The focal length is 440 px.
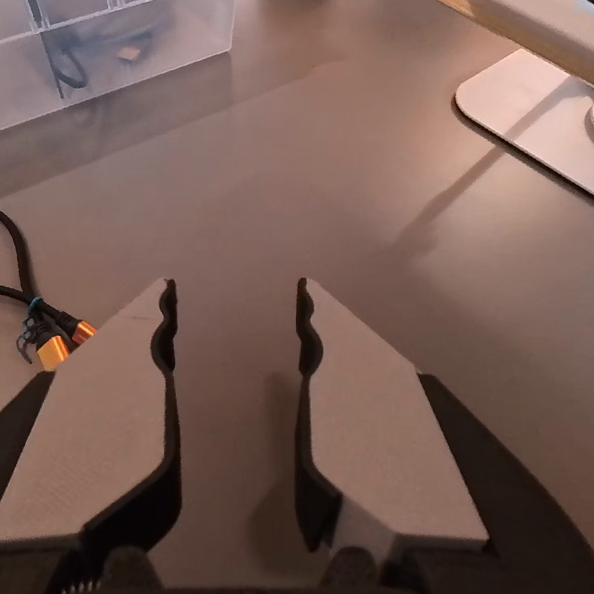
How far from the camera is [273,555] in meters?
0.161

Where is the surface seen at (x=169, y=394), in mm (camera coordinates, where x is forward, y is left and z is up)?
(85, 27, -20)

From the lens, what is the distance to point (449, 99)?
339 millimetres

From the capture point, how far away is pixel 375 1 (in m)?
0.404

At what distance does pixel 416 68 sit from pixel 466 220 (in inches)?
5.90

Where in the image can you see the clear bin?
[0, 0]

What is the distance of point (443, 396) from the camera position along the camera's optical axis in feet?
0.300

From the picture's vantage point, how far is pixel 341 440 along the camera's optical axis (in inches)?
3.08

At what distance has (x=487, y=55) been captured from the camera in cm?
37.5

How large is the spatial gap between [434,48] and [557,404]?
289mm

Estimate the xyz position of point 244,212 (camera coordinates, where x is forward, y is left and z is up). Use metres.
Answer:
(0.254, 0.033, 0.048)

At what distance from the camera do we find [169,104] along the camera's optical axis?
298 mm

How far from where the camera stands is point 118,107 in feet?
0.949
